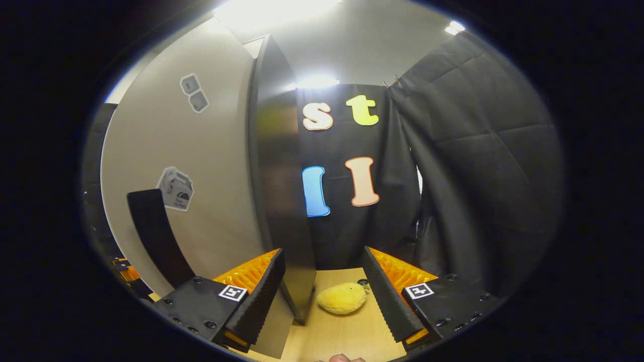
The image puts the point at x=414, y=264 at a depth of 0.698 meters.
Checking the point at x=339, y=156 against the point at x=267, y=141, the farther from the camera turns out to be the point at x=339, y=156.
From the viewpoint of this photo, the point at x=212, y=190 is 0.167 meters away.
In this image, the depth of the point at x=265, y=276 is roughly 0.090 meters.
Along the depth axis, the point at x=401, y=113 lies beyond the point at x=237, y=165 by 0.638 meters.
